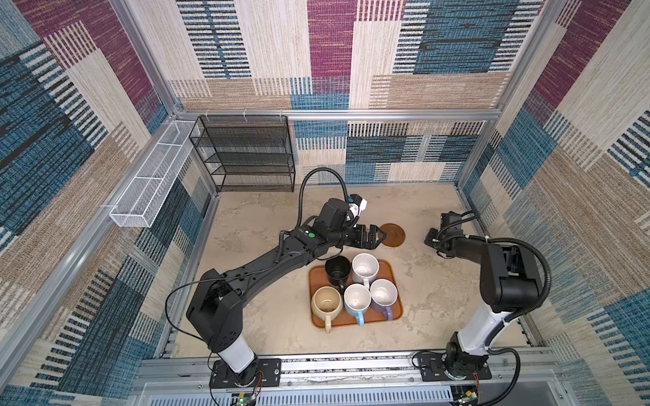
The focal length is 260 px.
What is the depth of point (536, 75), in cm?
80.2
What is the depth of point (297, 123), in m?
1.010
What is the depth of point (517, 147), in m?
0.887
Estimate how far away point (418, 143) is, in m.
1.099
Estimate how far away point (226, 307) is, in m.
0.426
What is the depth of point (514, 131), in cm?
90.5
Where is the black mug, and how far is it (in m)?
(338, 267), 0.896 m
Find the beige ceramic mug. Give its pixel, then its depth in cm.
(327, 301), 86.6 cm
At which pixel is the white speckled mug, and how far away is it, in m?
(365, 266), 0.928 m
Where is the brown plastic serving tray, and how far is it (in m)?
(343, 294), 0.789 m
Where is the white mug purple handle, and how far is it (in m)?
(384, 292), 0.866 m
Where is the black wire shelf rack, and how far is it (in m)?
(241, 153), 1.115 m
